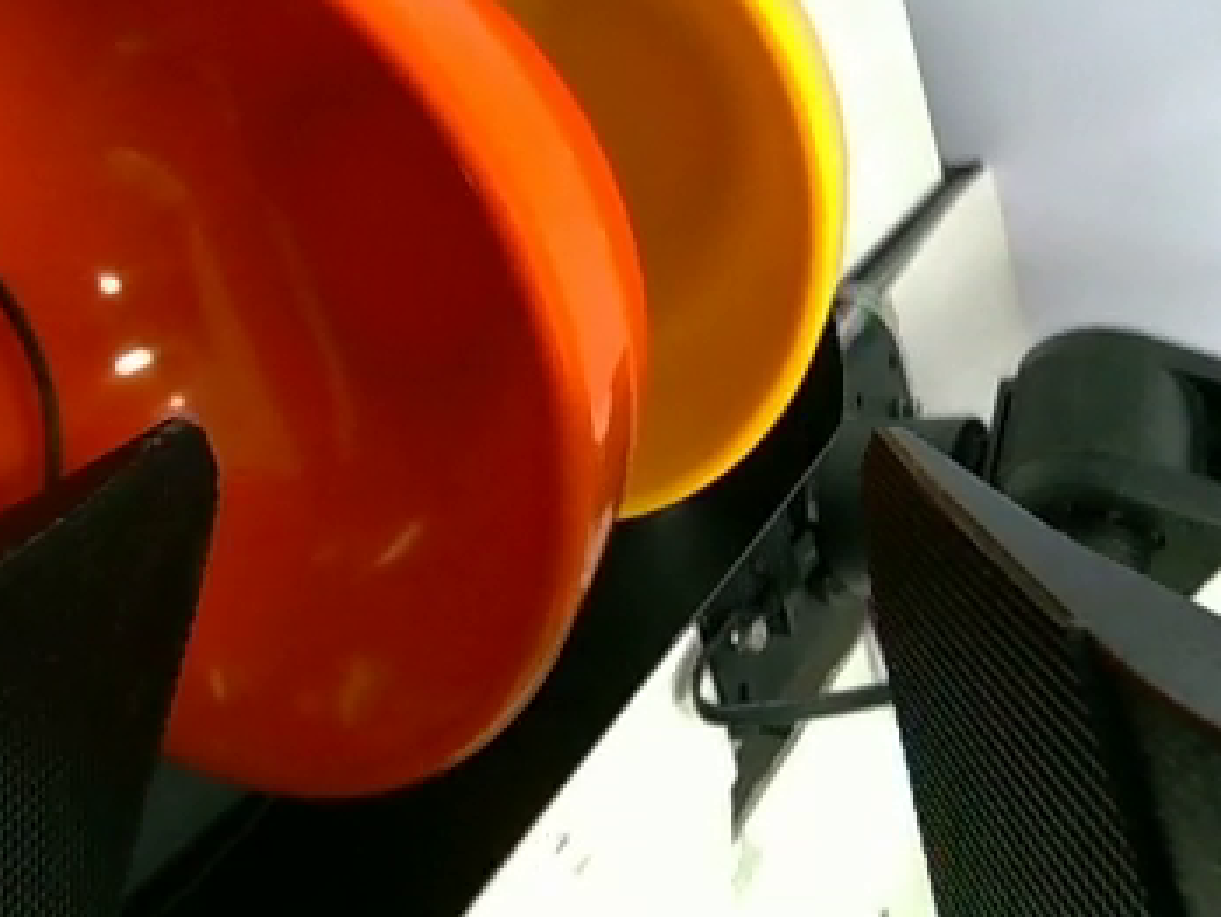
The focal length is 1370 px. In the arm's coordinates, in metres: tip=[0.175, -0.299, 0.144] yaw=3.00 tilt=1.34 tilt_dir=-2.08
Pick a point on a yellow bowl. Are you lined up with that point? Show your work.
Yellow bowl: at (673, 26)
Going straight down, the gripper lands at: (531, 451)
Error right in the picture: about 0.040 m
Error up in the picture: about 0.068 m
Picture right, in the arm's axes = (cos(yaw), sin(yaw)) = (cos(3.00), sin(3.00)) = (-0.990, 0.141)
Picture up, in the arm's axes = (-sin(yaw), cos(yaw)) = (-0.141, -0.990)
Move = error right * picture right + error up * picture up = 0.040 * (-0.990, 0.141) + 0.068 * (-0.141, -0.990) = (-0.049, -0.062) m
New position = tip + move = (0.175, -0.299) + (-0.049, -0.062) = (0.126, -0.361) m
Length of the move = sqrt((-0.049)^2 + (-0.062)^2) = 0.079 m
Lined up (within 0.02 m)? 0.079 >= 0.02, so no
